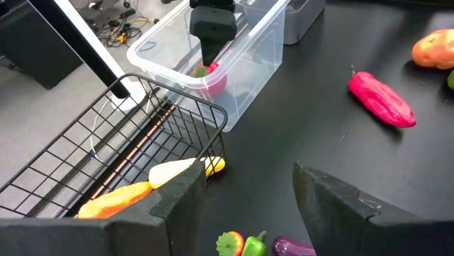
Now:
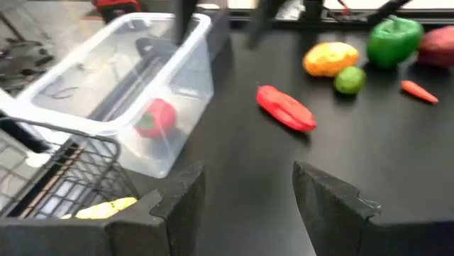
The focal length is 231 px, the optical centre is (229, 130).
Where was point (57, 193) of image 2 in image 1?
[156, 140]
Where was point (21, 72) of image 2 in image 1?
[108, 23]
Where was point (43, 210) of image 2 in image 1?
[147, 152]
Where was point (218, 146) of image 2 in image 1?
[302, 125]
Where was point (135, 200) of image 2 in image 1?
[223, 160]
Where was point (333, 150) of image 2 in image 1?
[428, 152]
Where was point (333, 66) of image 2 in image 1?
[450, 59]
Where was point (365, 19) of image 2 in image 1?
out of view
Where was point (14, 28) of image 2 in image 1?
out of view
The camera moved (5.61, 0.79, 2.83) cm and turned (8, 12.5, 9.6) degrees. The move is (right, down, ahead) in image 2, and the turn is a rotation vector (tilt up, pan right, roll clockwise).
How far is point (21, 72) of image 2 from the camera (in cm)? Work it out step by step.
Match in image 1: (108, 23)
Lens distortion: small
Without the rotation = (108, 23) rotated by (-8, -12.5, -9.6) degrees = (27, 74)
Disparity in x = 27 - 21 = 6 px, too small to triangulate
Estimated depth ≈ 242.2 cm
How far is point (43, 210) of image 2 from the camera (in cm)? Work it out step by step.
Match in image 1: (147, 152)
Lens distortion: small
Without the rotation = (147, 152) rotated by (-8, -12.5, -9.6) degrees = (90, 210)
Disparity in x = 90 - 43 = 47 px
Pixels from centre = 90 - 229 = -139 px
Depth = (focal length * move right - pixels from centre * move ahead) / disparity = (231 * 5.61 - (-139) * 2.83) / 47 = (1295.91 - (-393.37)) / 47 = 1689.28 / 47 = 35.9 cm
